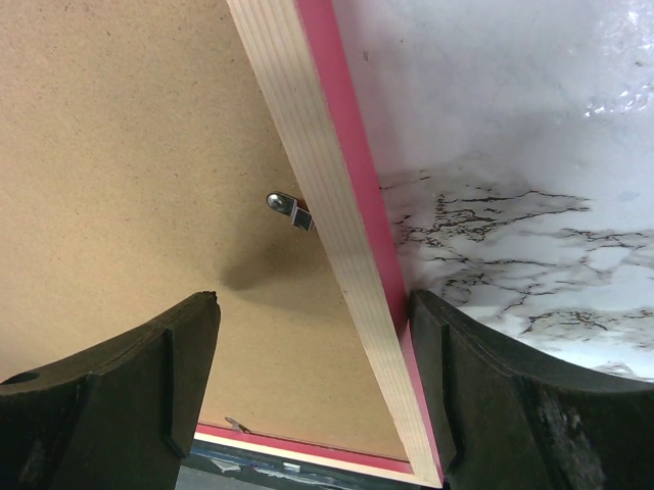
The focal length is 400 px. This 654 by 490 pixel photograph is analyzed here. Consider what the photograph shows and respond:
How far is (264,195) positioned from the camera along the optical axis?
0.126m

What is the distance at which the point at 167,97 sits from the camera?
113 millimetres

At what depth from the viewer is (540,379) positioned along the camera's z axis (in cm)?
6.5

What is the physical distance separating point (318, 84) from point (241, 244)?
7.3 centimetres

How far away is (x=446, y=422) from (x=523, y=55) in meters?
0.091

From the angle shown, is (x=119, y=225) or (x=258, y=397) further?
(x=258, y=397)

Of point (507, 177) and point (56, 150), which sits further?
point (56, 150)

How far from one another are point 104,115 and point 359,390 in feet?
0.500

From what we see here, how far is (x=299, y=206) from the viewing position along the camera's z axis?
0.126 meters

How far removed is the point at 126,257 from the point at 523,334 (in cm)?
16.2

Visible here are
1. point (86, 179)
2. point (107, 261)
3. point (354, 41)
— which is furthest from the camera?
point (107, 261)

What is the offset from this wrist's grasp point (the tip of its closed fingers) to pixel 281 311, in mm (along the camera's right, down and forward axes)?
(-14, 7, 16)

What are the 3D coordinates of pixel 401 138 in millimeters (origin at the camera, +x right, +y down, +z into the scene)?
(19, -29, 108)

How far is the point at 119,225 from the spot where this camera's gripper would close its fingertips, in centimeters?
8.2

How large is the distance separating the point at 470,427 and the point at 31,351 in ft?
1.003

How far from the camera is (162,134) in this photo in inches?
4.79

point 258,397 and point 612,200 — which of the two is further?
point 258,397

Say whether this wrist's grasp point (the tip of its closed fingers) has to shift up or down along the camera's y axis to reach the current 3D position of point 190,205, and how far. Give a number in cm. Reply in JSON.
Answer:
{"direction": "up", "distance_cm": 3.4}

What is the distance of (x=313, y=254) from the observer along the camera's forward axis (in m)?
0.138

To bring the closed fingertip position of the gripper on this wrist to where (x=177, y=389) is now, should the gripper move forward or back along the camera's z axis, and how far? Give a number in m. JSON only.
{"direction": "back", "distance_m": 0.041}

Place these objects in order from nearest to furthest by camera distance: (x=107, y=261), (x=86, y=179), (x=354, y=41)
(x=354, y=41) < (x=86, y=179) < (x=107, y=261)

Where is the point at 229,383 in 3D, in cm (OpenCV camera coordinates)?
(-5.6, 7.6, 22.4)

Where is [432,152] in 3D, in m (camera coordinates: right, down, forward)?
(0.028, -0.025, 0.108)

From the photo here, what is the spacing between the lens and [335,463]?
9.77 inches

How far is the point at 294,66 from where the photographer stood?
8.7cm

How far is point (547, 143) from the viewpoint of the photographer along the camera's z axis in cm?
9.8

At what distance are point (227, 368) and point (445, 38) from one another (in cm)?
18.4
